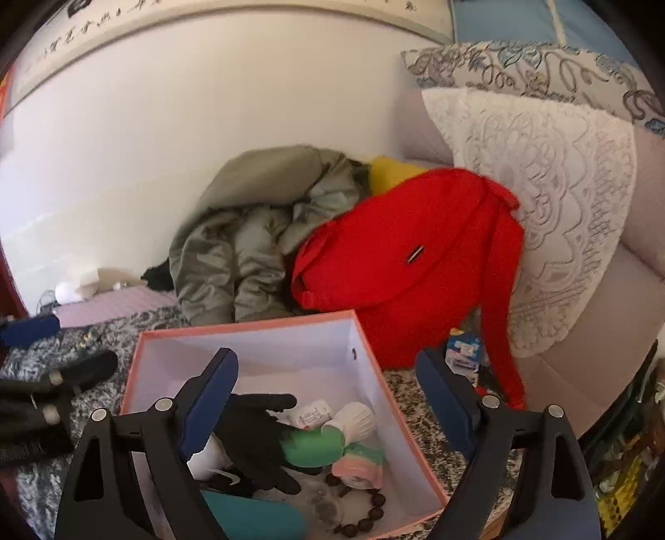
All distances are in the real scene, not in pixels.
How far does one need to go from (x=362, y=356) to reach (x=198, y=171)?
66.0 cm

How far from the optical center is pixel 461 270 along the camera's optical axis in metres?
0.413

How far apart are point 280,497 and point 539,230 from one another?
1.957ft

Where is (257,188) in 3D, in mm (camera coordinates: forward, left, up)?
(469, 138, 184)

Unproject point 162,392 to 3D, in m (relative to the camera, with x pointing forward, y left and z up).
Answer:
(0.329, 0.271, -0.181)

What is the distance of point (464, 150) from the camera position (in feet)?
1.492

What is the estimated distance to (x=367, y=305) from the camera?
1.461 feet

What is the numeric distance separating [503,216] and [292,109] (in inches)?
24.38

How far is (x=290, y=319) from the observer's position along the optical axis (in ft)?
1.255

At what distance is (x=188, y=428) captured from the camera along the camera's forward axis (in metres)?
0.060

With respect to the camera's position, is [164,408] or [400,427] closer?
[164,408]

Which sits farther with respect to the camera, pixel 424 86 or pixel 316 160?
pixel 424 86

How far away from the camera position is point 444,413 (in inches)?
2.99

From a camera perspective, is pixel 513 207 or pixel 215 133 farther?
pixel 215 133

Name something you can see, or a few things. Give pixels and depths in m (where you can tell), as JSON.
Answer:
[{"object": "red backpack", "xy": [407, 266], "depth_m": 0.430}, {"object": "bead bracelet", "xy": [366, 515]}, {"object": "black glove", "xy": [258, 432], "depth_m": 0.265}, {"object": "small blue carton", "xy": [464, 353], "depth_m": 0.430}, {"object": "olive jacket", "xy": [249, 249], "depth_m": 0.492}, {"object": "pink box", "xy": [249, 327], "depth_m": 0.363}]

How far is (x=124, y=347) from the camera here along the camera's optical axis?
16.93 inches

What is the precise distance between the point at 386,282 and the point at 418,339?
0.123 metres

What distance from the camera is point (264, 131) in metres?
0.633
